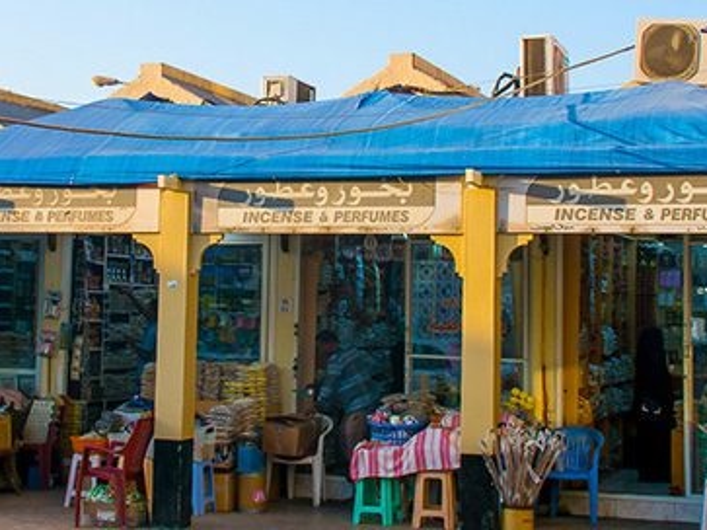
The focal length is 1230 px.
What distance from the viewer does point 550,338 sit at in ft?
37.9

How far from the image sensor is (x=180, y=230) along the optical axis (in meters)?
9.94

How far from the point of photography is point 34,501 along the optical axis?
1128 centimetres

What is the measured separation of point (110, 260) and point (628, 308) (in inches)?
221

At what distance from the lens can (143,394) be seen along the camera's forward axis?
12586 millimetres

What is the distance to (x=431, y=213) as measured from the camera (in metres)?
9.51

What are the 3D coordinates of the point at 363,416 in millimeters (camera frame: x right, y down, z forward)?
(90, 1427, 11638)

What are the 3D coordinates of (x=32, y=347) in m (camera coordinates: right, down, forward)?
(-3.52, 0.91, 13.25)

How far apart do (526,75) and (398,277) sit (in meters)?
2.64

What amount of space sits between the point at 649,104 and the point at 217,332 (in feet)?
16.3

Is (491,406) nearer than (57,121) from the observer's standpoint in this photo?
Yes

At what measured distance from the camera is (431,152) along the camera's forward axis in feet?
31.3

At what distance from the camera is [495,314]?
9.43 metres

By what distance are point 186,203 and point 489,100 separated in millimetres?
2884

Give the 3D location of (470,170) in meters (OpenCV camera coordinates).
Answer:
(0.86, -0.70, 9.19)

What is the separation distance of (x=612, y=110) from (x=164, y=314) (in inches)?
156

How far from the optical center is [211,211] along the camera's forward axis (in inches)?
392

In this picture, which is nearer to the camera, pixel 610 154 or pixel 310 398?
pixel 610 154

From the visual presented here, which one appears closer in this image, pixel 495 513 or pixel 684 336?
pixel 495 513

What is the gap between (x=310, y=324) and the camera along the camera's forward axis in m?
12.3

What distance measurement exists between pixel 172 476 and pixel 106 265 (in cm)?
440
